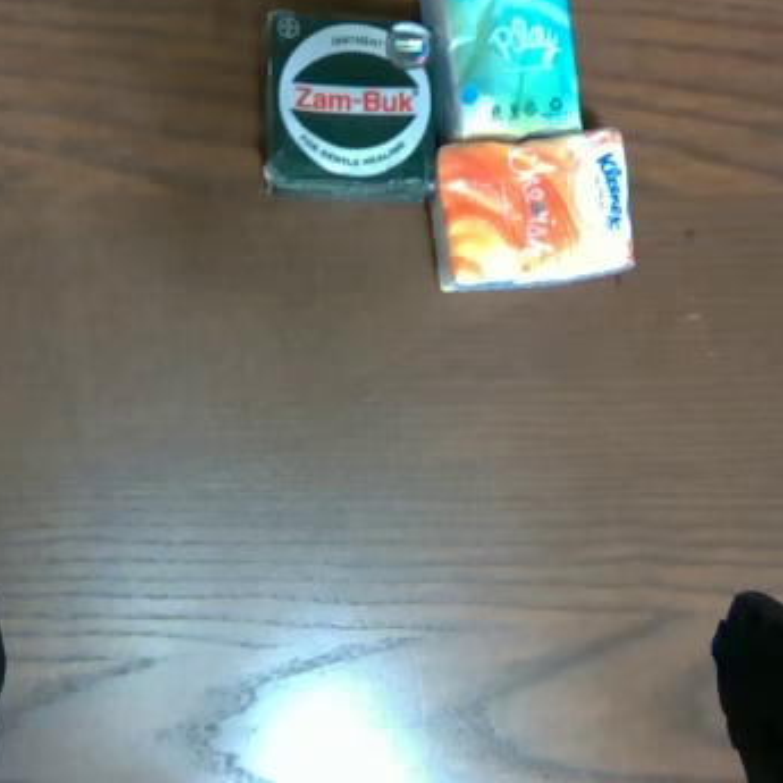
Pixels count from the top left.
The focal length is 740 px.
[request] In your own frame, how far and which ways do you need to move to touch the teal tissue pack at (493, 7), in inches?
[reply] right: 2.0, then up: 3.0, then forward: 9.0
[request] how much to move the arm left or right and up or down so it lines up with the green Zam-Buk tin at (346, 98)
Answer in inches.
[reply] left: 0.1, then up: 1.8
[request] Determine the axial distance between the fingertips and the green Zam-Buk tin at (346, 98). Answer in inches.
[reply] 8.5
